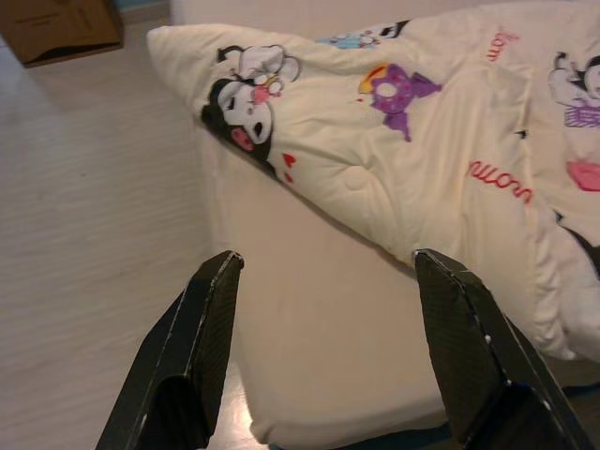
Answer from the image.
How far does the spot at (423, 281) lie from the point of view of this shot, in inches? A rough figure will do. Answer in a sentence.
Looking through the camera, the spot at (423, 281) is about 4 inches away.
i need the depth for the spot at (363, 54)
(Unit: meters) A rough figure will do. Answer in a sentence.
The estimated depth of the spot at (363, 54) from the camera is 0.58 meters.
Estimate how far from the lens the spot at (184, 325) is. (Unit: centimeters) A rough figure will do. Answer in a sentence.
Along the camera's viewing axis, the spot at (184, 325) is 8 centimeters out.
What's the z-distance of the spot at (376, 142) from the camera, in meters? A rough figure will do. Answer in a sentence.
The depth of the spot at (376, 142) is 0.52 meters.
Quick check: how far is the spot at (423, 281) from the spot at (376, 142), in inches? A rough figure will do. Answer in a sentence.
The real-world distance between the spot at (423, 281) and the spot at (376, 142) is approximately 17 inches.
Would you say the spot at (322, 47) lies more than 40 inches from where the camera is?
nope
